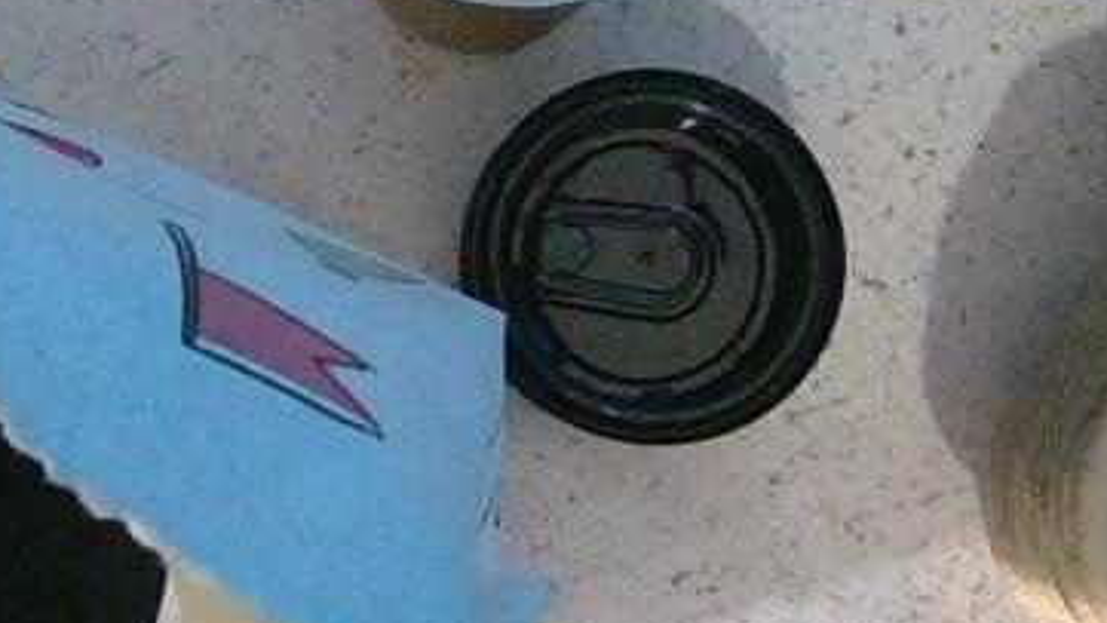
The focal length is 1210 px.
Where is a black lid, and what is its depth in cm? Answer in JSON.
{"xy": [651, 225], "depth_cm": 30.2}
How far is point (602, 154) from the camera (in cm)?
30.3
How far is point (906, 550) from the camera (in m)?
0.32
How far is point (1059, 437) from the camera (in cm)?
25.7
